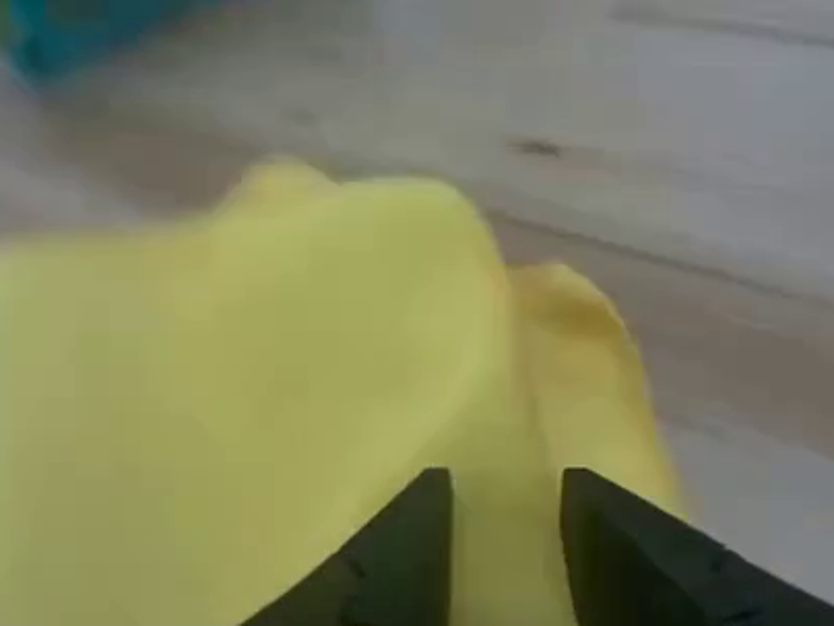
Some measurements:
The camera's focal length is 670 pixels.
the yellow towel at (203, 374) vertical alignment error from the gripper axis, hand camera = 0.005 meters up.
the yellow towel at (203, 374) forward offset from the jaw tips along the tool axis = 0.039 meters.
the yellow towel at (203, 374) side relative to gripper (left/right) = Left.
